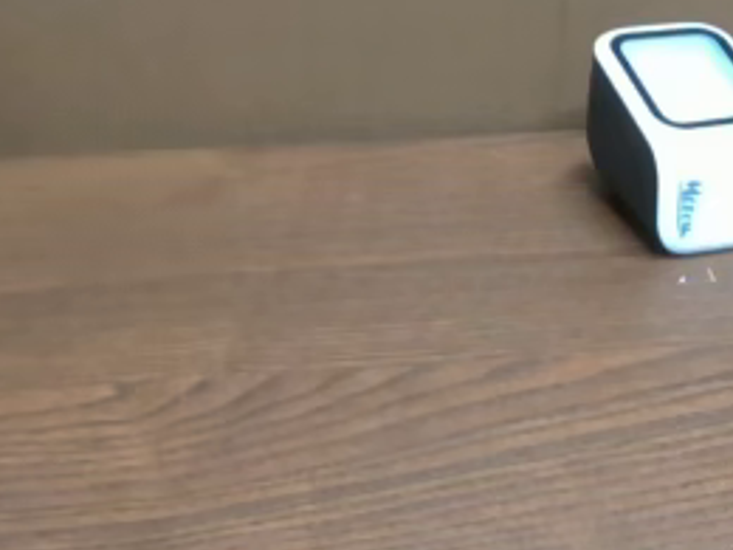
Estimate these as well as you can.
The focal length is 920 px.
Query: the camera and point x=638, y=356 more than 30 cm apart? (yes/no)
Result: yes
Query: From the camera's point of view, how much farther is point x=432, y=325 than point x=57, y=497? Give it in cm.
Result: Looks like 8.4 cm.
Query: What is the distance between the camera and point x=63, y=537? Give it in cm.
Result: It's 33.0 cm away.
